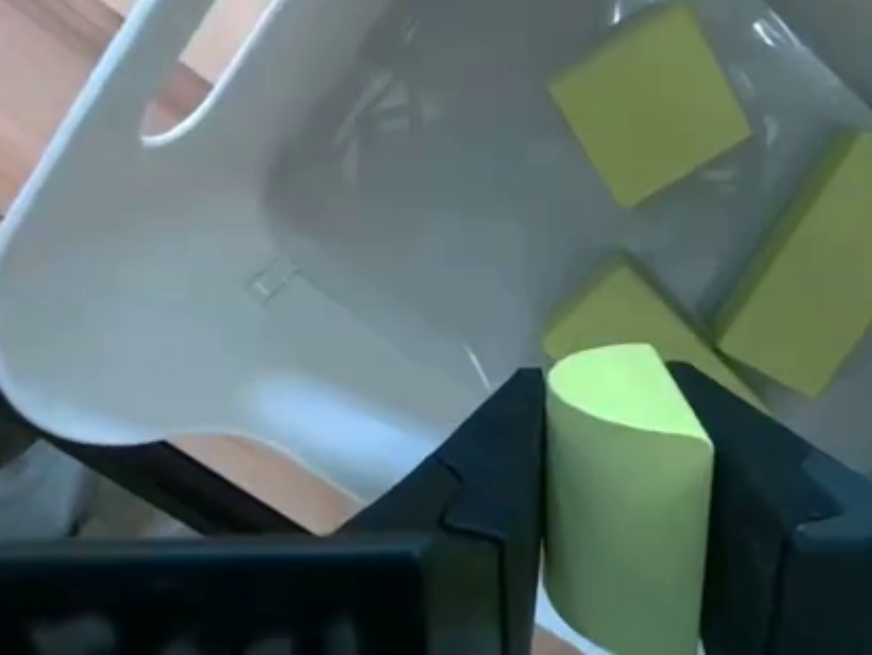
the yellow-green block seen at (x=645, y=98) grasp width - 3.2 cm
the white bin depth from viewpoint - 12.9 cm
